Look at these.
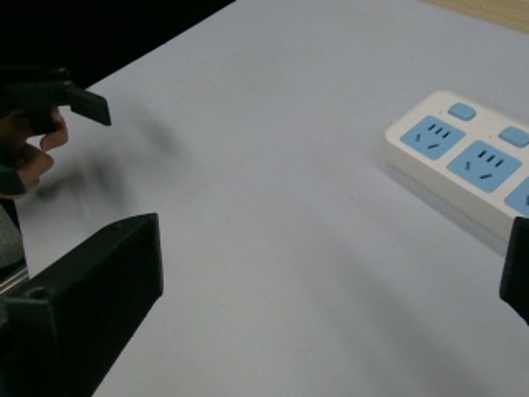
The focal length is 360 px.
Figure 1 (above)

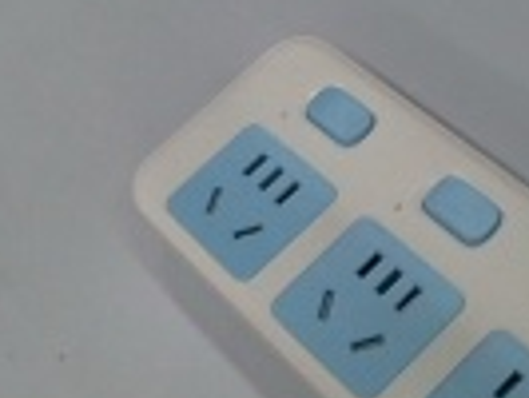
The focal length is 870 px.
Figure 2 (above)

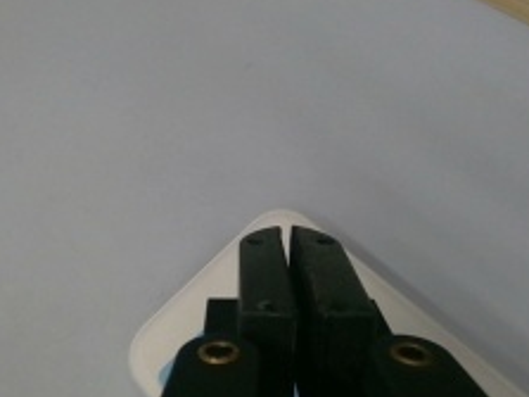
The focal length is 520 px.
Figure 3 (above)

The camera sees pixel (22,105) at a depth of 0.244 m.
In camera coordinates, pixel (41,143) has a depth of 0.230 m.
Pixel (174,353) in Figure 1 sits 0.254 m from the camera.
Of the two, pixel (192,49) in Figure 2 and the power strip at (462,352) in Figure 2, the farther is pixel (192,49) in Figure 2.
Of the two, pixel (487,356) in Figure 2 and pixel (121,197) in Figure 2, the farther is pixel (121,197) in Figure 2.
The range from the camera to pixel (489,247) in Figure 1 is 0.221 m.
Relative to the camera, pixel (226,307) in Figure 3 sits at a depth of 0.087 m.
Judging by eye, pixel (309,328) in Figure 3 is 0.078 m from the camera.
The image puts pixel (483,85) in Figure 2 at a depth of 0.258 m.
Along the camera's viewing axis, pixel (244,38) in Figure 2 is 0.284 m out.
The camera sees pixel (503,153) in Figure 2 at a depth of 0.247 m.
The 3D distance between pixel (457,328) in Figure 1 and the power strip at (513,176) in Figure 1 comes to 0.102 m.
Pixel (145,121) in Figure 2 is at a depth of 0.278 m.
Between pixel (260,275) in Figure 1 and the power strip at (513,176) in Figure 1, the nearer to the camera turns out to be the power strip at (513,176) in Figure 1.
